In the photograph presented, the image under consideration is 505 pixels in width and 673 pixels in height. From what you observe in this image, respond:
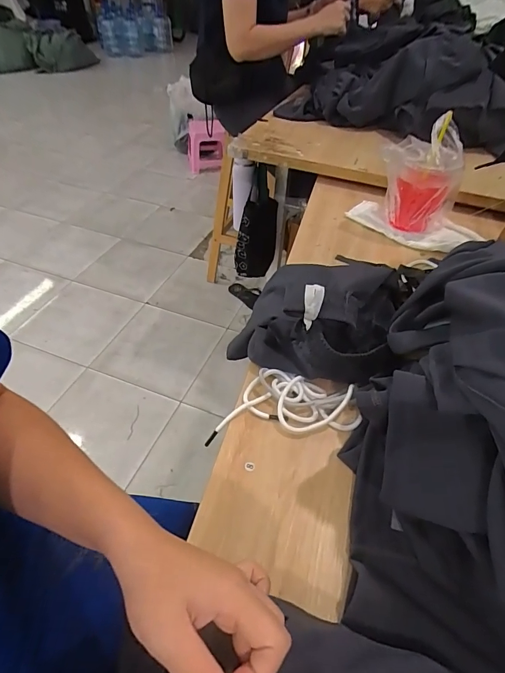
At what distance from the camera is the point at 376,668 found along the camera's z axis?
0.28 metres

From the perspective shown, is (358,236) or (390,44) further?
(390,44)

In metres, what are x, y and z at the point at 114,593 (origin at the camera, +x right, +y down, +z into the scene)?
(-0.133, 0.246, 0.369)

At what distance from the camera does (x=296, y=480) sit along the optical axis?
0.42 m

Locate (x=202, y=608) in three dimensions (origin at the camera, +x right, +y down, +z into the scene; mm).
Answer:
(-30, 164, 232)

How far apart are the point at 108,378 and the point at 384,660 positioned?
4.400 feet

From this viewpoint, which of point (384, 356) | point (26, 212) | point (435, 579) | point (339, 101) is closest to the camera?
point (435, 579)

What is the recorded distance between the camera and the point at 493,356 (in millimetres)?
290

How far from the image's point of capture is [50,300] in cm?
174.4

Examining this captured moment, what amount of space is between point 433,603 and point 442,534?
0.194 ft

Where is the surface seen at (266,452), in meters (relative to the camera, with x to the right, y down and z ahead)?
(0.017, 0.135, 0.449)

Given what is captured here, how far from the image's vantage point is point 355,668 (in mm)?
277

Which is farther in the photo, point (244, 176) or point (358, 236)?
point (244, 176)

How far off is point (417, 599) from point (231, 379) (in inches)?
43.34

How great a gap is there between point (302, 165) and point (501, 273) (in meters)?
0.70

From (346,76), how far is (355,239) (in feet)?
1.84

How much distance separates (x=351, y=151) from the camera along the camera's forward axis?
36.06 inches

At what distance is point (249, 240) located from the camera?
126.9 cm

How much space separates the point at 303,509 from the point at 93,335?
4.524ft

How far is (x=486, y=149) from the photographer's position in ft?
3.22

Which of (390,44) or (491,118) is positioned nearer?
(491,118)

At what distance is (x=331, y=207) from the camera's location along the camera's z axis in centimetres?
86.4

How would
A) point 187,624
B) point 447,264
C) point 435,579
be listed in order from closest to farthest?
point 187,624 → point 435,579 → point 447,264
